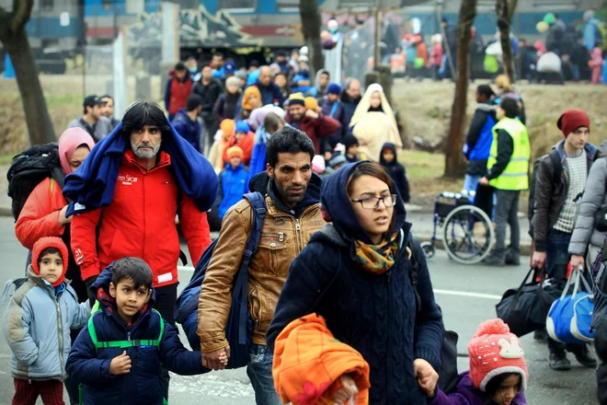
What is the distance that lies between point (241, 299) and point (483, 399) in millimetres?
1233

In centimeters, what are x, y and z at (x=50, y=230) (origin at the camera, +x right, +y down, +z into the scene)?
(-156, 17, 1077)

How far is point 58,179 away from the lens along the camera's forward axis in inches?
439

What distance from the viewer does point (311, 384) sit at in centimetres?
609

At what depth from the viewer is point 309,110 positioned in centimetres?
2344

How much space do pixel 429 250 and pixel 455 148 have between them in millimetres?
11380

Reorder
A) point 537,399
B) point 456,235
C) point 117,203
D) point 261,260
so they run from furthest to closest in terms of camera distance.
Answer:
point 456,235 > point 537,399 > point 117,203 > point 261,260

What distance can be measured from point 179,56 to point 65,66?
28.3ft

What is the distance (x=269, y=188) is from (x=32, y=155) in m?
3.37

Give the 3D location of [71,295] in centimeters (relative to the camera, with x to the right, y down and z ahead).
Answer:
(-142, 56, 1071)

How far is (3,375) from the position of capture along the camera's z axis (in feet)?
44.2

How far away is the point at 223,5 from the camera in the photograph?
57047 millimetres

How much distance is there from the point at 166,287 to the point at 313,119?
13634 millimetres

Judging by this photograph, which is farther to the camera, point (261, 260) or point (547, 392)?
point (547, 392)

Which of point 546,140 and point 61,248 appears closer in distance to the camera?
point 61,248

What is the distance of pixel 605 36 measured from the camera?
47.4 metres

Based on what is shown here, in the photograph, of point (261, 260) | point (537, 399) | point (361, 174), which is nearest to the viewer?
point (361, 174)

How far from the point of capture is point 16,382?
10.6 metres

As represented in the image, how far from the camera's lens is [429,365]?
6554 millimetres

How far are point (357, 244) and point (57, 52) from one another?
43.1 meters

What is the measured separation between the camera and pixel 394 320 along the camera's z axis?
6.44 m

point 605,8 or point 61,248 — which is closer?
point 61,248

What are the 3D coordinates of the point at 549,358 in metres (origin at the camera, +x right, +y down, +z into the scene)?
(2.02, 1.28, 14.43)
